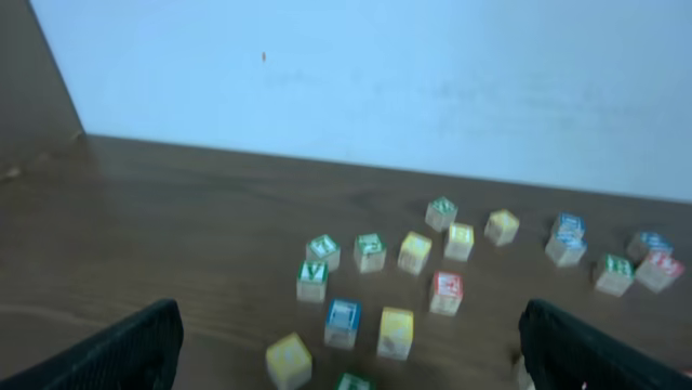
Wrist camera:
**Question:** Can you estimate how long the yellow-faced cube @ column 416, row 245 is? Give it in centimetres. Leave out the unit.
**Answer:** 4.7

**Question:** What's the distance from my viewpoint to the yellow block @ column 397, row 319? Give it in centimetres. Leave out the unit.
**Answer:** 33.9

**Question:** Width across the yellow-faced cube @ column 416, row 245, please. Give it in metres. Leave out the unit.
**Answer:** 0.031

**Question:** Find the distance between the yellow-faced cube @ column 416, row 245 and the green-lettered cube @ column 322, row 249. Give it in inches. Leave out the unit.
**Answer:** 4.4

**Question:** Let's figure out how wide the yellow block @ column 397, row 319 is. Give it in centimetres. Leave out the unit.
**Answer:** 3.1

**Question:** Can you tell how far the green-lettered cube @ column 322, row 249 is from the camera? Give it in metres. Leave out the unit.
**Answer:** 0.407

